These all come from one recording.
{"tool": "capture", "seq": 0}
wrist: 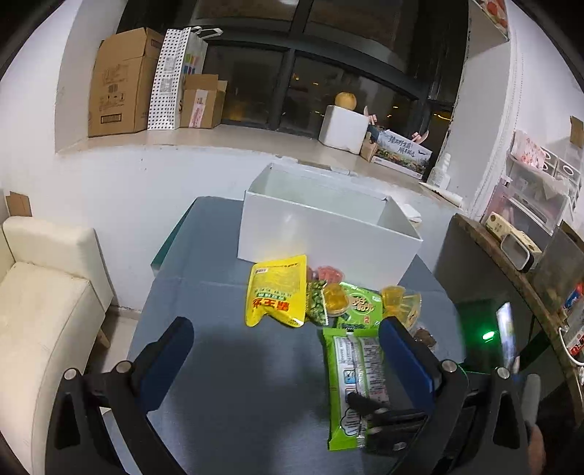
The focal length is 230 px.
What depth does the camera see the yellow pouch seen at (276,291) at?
11.5 inches

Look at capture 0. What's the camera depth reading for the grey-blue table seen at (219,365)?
8.5 inches

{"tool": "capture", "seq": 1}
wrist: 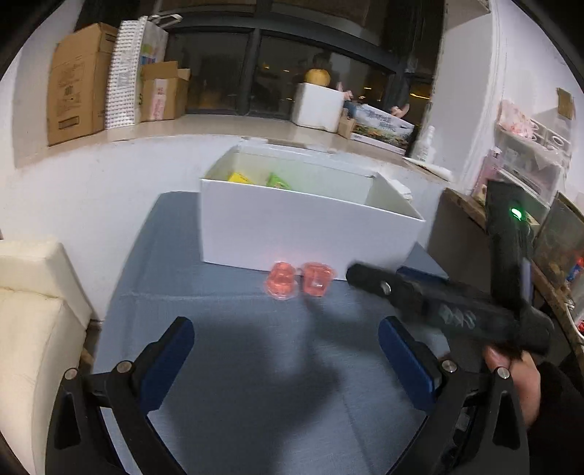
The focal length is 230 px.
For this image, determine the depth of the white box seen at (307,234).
10.5 inches

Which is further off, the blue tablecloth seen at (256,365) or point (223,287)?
Point (223,287)

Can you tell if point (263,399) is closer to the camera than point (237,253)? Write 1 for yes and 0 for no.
1

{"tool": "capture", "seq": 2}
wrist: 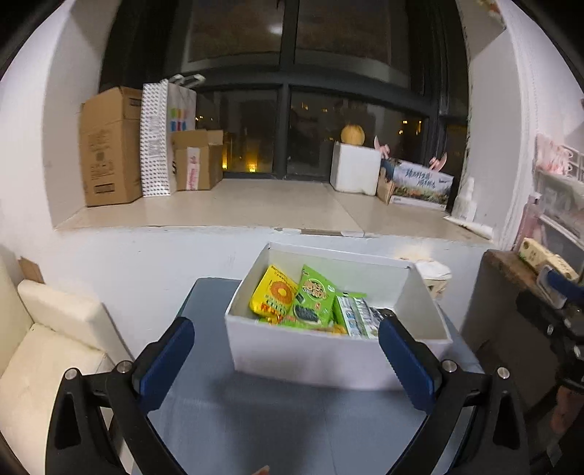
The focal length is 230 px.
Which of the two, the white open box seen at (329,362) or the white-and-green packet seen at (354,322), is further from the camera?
The white-and-green packet

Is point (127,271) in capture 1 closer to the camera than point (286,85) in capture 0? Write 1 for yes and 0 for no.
1

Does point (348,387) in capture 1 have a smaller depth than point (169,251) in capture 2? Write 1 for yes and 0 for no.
1

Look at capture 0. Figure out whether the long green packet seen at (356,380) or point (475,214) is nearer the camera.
The long green packet seen at (356,380)

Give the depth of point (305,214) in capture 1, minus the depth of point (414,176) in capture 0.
-24.8 inches

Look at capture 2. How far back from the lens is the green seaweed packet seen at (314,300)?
14.8 inches

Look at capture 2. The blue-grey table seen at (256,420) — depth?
9.1 inches

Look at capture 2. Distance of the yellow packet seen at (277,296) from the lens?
15.2 inches

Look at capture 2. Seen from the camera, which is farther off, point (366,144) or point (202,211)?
Point (366,144)

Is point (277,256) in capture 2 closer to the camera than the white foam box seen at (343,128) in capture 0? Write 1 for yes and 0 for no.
1

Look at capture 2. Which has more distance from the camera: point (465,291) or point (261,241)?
Point (465,291)

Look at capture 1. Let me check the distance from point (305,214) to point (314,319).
4.8 inches

